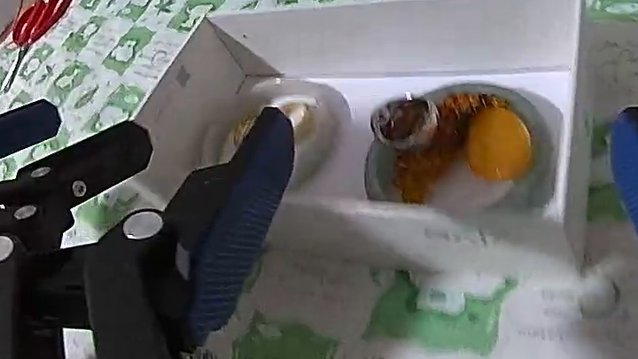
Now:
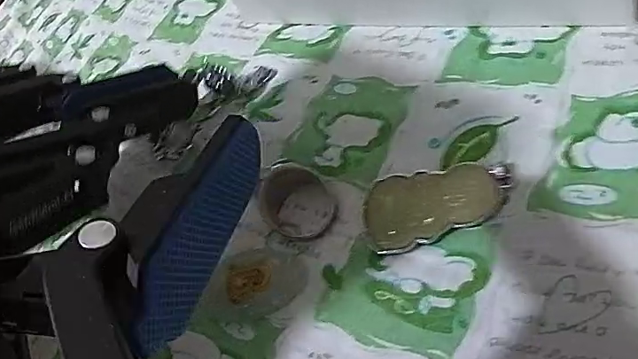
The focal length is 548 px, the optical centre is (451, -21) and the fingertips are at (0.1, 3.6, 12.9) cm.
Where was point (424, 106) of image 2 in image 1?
out of view
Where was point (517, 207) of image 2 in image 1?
out of view
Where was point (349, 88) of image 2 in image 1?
[273, 331]
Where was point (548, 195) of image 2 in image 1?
out of view
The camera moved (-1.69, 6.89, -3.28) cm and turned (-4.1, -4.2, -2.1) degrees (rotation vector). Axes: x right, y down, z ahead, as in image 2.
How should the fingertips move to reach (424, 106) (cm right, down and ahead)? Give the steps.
Same point in image 1: out of view, so can't triangulate
Depth ≈ 18.5 cm
Right of the camera = (x - centre x) · depth / focal length = (424 - 451) · 18.5 / 548 = -0.9 cm
Down from the camera = (y - centre y) · depth / focal length = (106 - (-21)) · 18.5 / 548 = 4.3 cm
From the fingertips = (right, down, depth) - fingertips = (-0.9, 4.3, 18.5) - (0.1, 3.6, 12.9) = (-1.0, 0.7, 5.6) cm
Between the fingers? no
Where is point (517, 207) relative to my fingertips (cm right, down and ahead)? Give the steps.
Same point in image 1: out of view, so can't triangulate
Depth ≈ 14.5 cm
Right of the camera ≈ 1.9 cm
Down from the camera ≈ 6.5 cm
From the fingertips = (right, down, depth) - fingertips = (1.9, 6.5, 14.5) - (0.1, 3.6, 12.9) = (1.8, 2.9, 1.6) cm
Between the fingers? no
